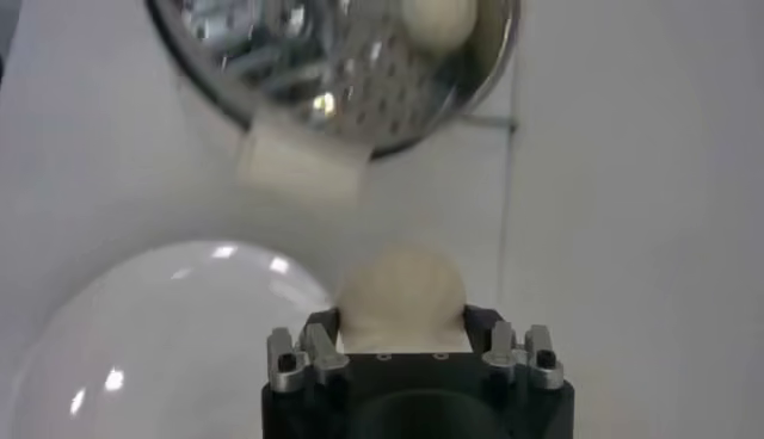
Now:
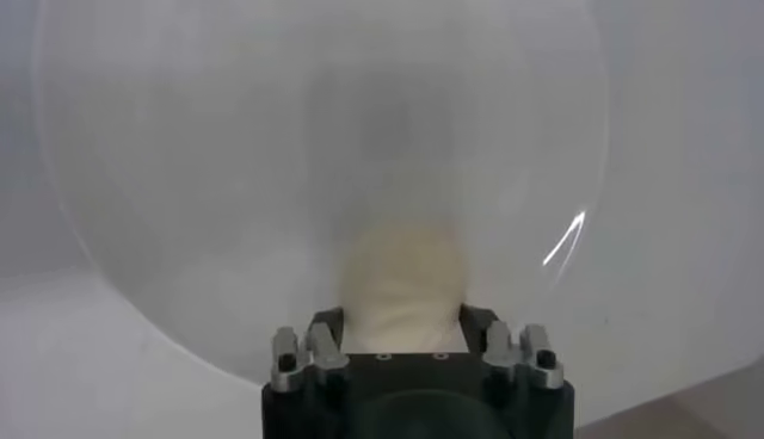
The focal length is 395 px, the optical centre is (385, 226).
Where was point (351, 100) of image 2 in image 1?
[204, 372]
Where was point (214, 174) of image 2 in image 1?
[108, 407]
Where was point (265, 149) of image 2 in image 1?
[144, 395]
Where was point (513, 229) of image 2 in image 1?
out of view
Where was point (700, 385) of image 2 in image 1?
out of view
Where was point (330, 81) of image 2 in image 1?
[194, 360]
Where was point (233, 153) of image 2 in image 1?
[124, 396]
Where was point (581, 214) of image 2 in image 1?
out of view
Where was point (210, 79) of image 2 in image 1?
[124, 356]
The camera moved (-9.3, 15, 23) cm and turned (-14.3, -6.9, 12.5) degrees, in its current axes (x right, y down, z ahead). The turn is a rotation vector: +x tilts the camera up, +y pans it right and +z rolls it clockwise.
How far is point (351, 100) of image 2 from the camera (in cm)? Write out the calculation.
In image 1: (204, 372)
Lens distortion: small
With the camera's turn undone = (204, 372) rotated by (14.3, 6.9, -12.5) degrees = (290, 291)
Parallax in y = 291 - 100 = 191 px
Pixels from centre = 291 - 226 = 65 px
Depth = (focal length * move down - pixels from centre * move ahead) / parallax = (395 * 15 - 65 * 23) / 191 = (5925 - 1495) / 191 = 4430 / 191 = 23.2 cm
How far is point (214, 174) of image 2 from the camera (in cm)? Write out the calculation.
In image 1: (108, 407)
Lens distortion: small
With the camera's turn undone = (108, 407) rotated by (14.3, 6.9, -12.5) degrees = (222, 332)
Parallax in y = 332 - 174 = 158 px
Pixels from centre = 332 - 226 = 106 px
Depth = (focal length * move down - pixels from centre * move ahead) / parallax = (395 * 15 - 106 * 23) / 158 = (5925 - 2438) / 158 = 3487 / 158 = 22.1 cm
